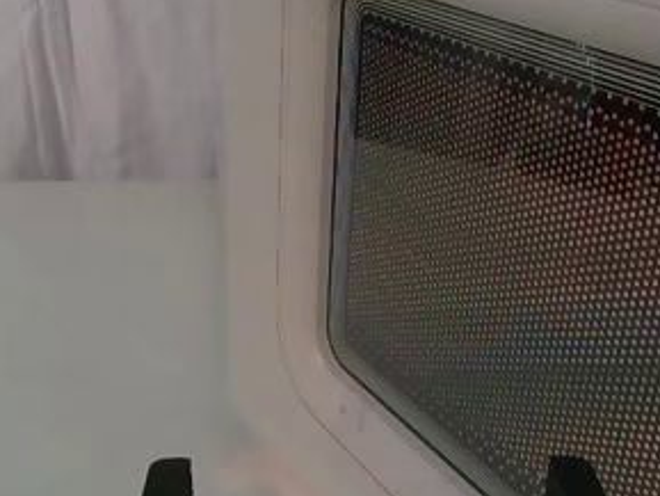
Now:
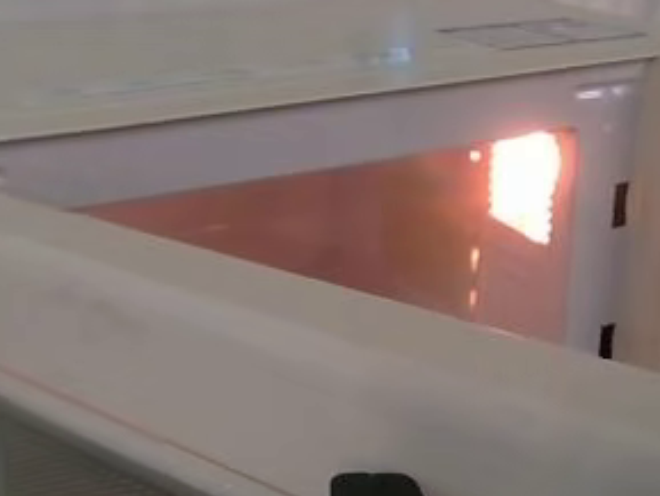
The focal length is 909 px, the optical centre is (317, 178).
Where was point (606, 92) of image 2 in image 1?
out of view
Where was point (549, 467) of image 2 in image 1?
out of view
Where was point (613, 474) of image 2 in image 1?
out of view
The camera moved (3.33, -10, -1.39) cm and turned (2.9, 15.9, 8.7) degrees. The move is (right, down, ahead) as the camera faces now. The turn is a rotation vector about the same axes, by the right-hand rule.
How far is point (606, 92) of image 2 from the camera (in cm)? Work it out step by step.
In image 1: out of view, so can't triangulate
Estimated depth ≈ 41.6 cm
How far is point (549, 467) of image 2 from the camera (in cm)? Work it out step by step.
In image 1: out of view, so can't triangulate
Estimated depth ≈ 15.5 cm
